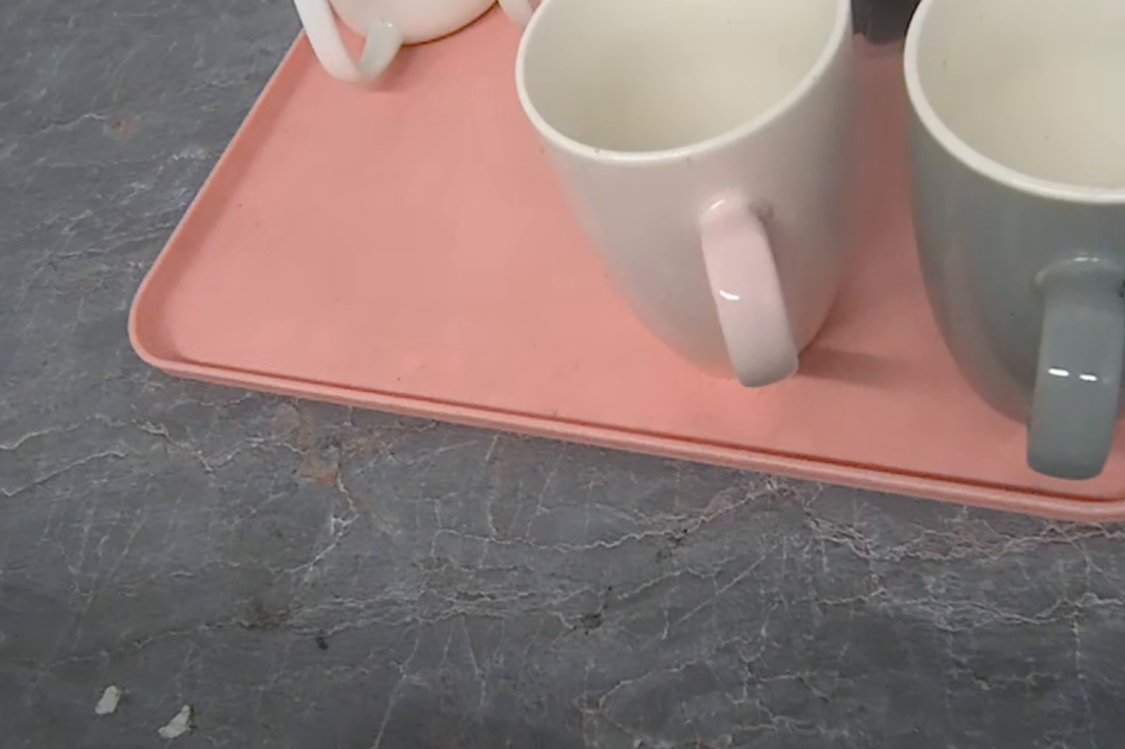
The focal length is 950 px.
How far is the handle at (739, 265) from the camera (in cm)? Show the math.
Real size ≈ 4.0 cm
Edges: (722, 197), (770, 382)
Size in the image = √((770 - 722)² + (382 - 197)²) = 191 px
Distance = focal length × real size / size in the image = 950 × 4.0 / 191 = 19.9 cm
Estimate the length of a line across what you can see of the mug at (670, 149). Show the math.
Real size ≈ 7.2 cm
Edges: (545, 149), (852, 149)
Size in the image = 852 - 545 = 307 px
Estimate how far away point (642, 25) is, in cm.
25.6
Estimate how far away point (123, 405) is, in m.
0.369
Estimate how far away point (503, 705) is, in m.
0.266
